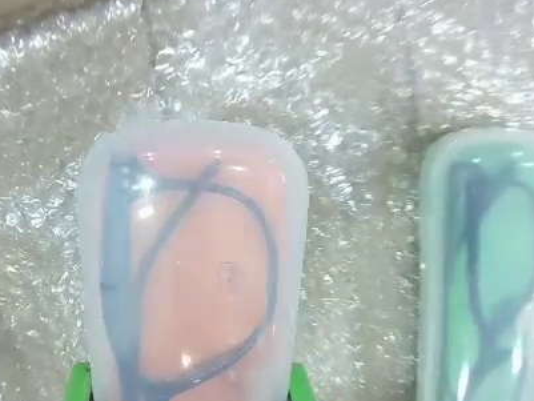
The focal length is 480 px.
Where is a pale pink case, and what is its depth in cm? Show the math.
Position in the image: (192, 343)
Edges: (88, 345), (294, 334)
Size in the image = √((294 - 88)² + (345 - 334)²) = 206 px
Real size ≈ 6.0 cm
Depth = focal length × real size / size in the image = 480 × 6.0 / 206 = 14.0 cm
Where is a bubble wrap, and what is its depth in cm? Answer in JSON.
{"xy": [329, 75], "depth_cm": 16.4}
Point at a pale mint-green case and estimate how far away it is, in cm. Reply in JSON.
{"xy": [482, 328], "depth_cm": 16.6}
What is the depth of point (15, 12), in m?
0.141
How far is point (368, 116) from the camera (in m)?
0.168
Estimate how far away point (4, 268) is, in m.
0.192
